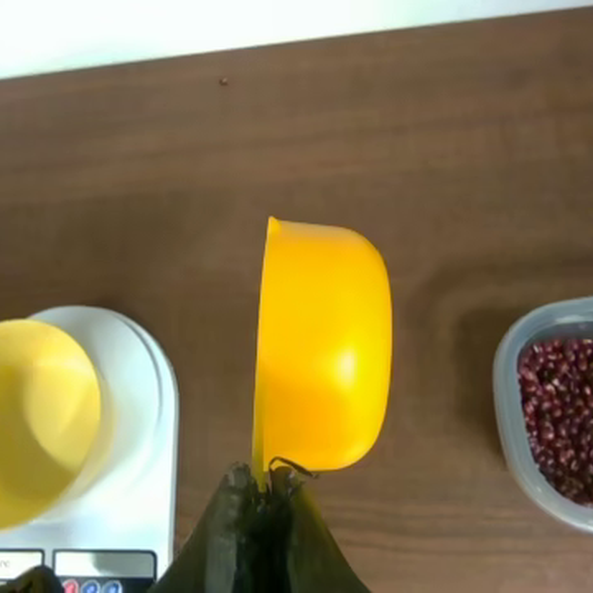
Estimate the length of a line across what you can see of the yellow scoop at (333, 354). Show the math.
Actual size ≈ 2.6 cm
Endpoints: (257, 350), (389, 357)
Apparent size = √((389 - 257)² + (357 - 350)²) = 132 px
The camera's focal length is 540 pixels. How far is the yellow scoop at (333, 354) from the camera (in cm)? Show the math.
Depth = focal length · actual size / apparent size = 540 · 2.6 / 132 = 10.6 cm
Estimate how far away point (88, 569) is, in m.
0.327
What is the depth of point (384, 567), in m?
0.320
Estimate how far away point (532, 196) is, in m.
0.394
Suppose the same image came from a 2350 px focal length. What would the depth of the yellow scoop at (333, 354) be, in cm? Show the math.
Depth = focal length · actual size / apparent size = 2350 · 2.6 / 132 = 46.3 cm
